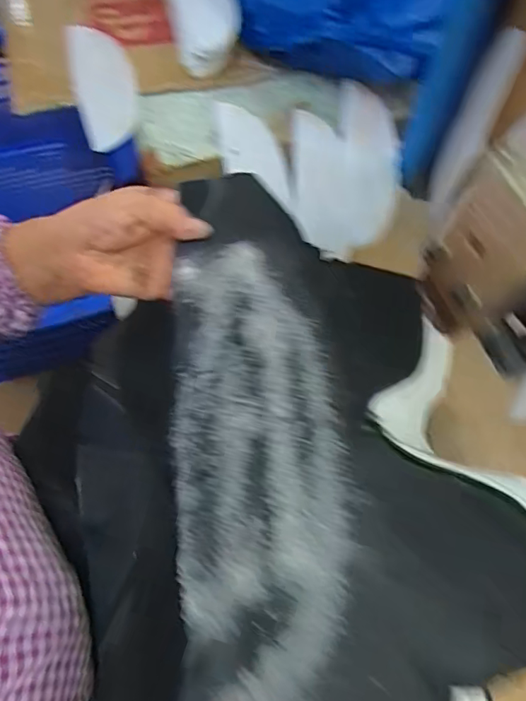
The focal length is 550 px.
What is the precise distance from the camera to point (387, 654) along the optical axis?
8.97 inches

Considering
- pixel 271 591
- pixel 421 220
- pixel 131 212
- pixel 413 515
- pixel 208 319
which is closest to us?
pixel 271 591

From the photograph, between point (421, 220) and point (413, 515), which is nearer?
point (413, 515)

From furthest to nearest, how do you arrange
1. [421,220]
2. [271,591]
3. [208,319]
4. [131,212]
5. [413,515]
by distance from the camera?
[421,220] > [131,212] > [208,319] > [413,515] > [271,591]

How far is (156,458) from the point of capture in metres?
0.40

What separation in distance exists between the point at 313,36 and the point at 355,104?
10.0cm

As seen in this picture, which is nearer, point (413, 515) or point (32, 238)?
point (413, 515)

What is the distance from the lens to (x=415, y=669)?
8.88 inches

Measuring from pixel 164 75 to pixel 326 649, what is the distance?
66.1cm

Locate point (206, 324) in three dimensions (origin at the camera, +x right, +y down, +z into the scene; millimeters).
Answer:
(-33, -15, 318)

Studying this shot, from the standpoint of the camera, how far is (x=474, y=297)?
0.21m

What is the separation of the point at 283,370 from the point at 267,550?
4.02 inches

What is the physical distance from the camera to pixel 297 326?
0.34 meters

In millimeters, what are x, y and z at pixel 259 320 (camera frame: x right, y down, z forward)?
(-2, -18, 328)

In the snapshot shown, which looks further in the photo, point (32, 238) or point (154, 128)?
point (154, 128)

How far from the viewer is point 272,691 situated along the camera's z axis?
0.21 m

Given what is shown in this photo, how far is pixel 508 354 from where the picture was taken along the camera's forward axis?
22.3 centimetres

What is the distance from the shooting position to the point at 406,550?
261 mm

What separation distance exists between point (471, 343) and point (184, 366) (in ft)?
1.11

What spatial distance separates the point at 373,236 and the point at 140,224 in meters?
0.36

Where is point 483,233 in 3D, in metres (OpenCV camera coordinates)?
(0.078, -0.042, 0.194)

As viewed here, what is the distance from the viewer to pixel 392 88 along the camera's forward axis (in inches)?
25.50

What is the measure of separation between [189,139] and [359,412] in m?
0.44
